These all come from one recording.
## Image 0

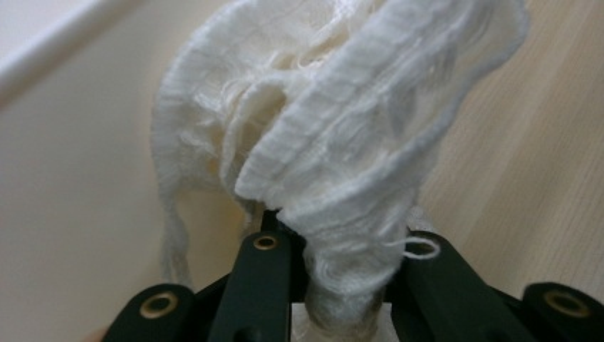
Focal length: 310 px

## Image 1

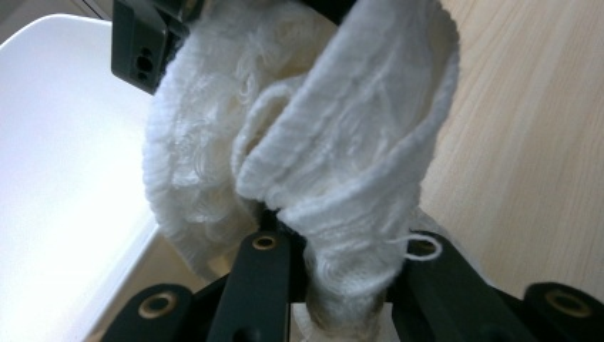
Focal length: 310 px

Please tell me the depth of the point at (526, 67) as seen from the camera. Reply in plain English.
The camera sees the point at (526, 67) at a depth of 8 in.

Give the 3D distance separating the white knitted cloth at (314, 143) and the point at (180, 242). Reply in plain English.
The point at (180, 242) lies at a distance from the white knitted cloth at (314, 143) of about 2 in.

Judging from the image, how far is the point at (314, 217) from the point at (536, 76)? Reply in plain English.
As the crow flies, the point at (314, 217) to the point at (536, 76) is 9 in.

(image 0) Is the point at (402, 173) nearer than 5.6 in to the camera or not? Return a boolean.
True

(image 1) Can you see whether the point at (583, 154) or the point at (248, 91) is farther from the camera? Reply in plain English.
Of the point at (583, 154) and the point at (248, 91), the more remote from the camera is the point at (583, 154).

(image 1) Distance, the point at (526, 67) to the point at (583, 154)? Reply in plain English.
Going straight from the point at (526, 67) to the point at (583, 154) covers 3 in.

